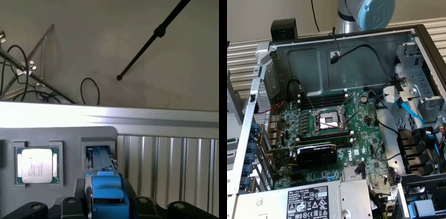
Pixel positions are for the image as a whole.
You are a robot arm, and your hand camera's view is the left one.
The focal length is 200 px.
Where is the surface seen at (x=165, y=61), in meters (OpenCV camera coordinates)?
(0.313, -0.276, 1.185)

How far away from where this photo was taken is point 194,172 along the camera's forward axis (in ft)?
0.95

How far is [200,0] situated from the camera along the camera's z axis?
4.062ft

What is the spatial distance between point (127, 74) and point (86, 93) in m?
0.26

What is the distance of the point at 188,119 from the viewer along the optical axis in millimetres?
289

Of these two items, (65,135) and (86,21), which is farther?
(86,21)

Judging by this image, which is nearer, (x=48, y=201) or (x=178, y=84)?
(x=48, y=201)

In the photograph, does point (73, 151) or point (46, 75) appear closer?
point (73, 151)

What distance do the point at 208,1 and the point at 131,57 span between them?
0.57 m

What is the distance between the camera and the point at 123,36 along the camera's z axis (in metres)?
1.15

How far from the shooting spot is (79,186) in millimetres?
120

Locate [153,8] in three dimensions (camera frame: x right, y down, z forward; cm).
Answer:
(25.3, -58.4, 119.0)

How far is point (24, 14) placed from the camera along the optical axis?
107.3cm

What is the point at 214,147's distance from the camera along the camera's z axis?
295 mm

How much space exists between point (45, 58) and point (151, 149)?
95.2 centimetres

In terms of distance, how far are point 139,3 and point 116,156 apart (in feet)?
3.75

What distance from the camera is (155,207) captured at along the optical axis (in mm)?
99

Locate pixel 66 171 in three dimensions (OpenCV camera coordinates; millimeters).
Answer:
(-55, 80, 255)

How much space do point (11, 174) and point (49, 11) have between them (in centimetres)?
108.0

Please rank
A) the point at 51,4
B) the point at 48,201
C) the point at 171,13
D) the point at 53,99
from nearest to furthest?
the point at 48,201 → the point at 171,13 → the point at 53,99 → the point at 51,4

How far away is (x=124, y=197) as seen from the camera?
0.10 metres

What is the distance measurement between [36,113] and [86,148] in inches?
3.31

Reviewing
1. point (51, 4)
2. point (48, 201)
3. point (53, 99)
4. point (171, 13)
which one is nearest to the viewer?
point (48, 201)
